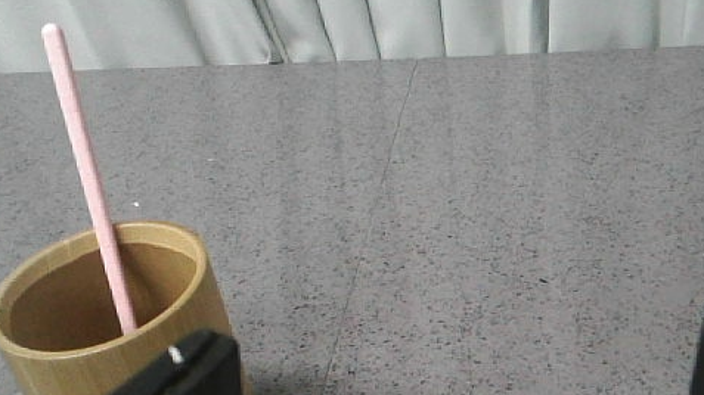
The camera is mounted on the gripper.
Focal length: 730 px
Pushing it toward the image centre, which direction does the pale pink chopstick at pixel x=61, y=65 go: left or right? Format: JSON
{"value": "right"}
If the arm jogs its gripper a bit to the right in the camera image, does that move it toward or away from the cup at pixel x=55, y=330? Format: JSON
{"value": "away from"}
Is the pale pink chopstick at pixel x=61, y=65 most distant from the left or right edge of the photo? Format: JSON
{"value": "right"}
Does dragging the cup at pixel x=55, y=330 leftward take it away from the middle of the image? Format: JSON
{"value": "yes"}
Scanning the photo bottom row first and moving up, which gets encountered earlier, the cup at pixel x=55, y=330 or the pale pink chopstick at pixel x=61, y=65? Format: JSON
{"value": "the cup"}
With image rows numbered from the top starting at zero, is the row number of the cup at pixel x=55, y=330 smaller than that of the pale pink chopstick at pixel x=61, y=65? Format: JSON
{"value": "no"}
